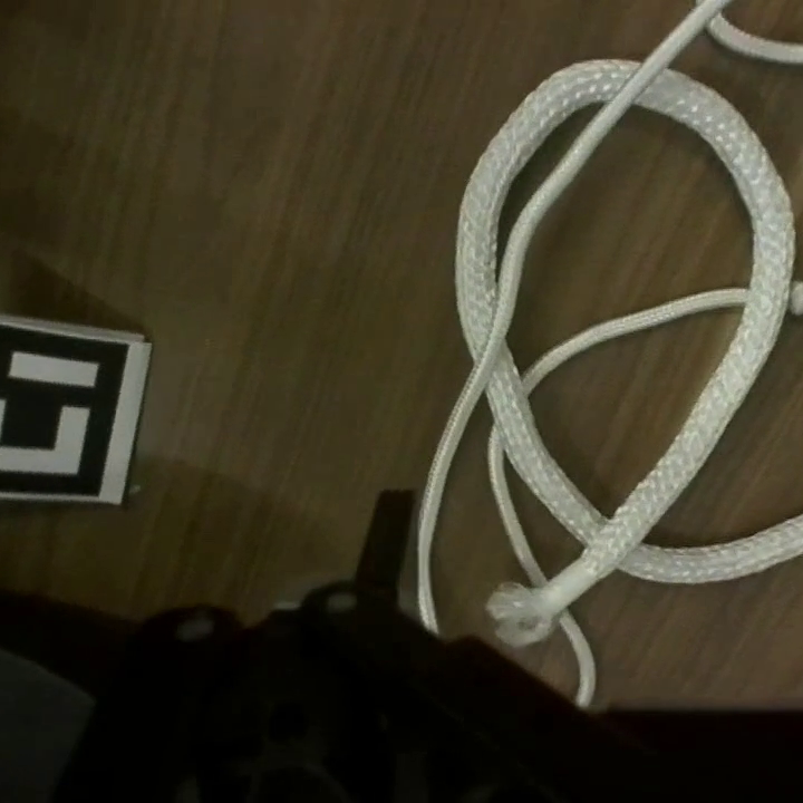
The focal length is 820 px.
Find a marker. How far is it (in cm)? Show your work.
Location: (17, 403)
Endpoints: (9, 497), (32, 320)
Span in the image = √((32 - 9)² + (497 - 320)²) = 178 px
Actual span ≈ 6.5 cm
Distance = focal length · actual span / span in the image = 820 · 6.5 / 178 = 29.9 cm
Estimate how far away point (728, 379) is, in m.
0.296
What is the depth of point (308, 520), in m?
0.318
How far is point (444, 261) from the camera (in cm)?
29.3
